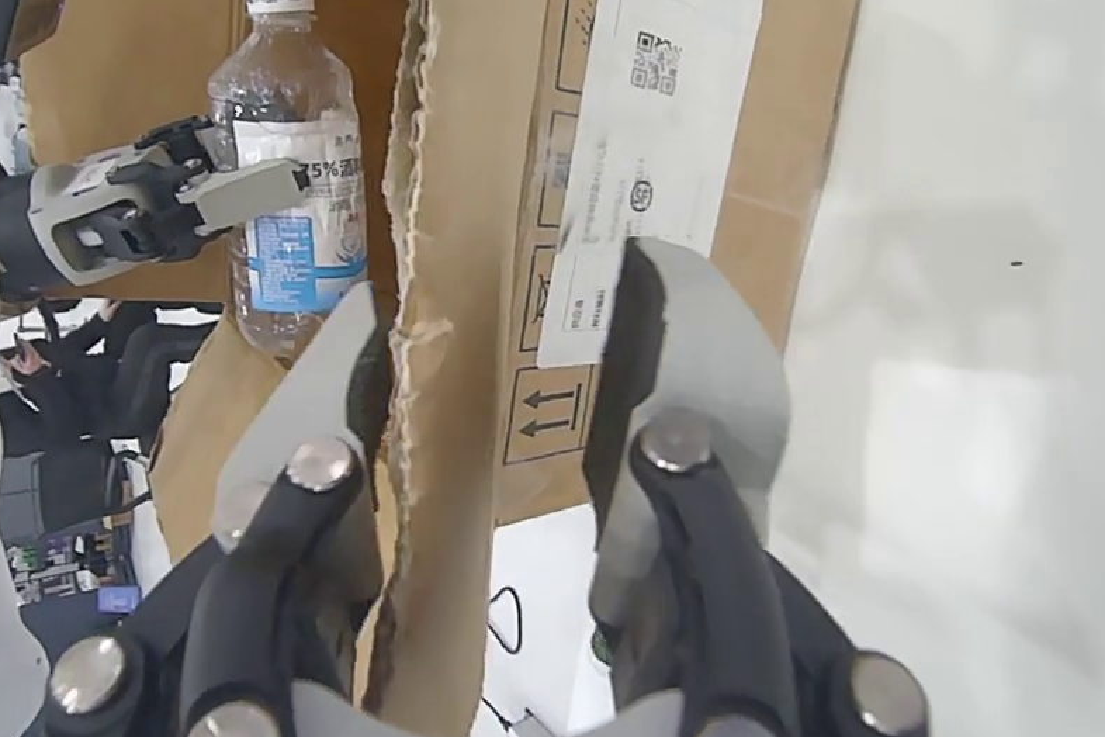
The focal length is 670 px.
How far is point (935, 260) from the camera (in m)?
0.240
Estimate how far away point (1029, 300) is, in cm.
21.5
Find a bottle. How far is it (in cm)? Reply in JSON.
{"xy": [280, 100], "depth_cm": 30.2}
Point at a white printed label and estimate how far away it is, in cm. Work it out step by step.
Position in the image: (305, 255)
Edges: (256, 218), (364, 208)
Size in pixels = √((364 - 256)² + (218 - 208)²) = 108 px
Actual size ≈ 5.0 cm
Depth = focal length × actual size / size in pixels = 670 × 5.0 / 108 = 31.0 cm
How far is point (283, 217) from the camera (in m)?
0.311
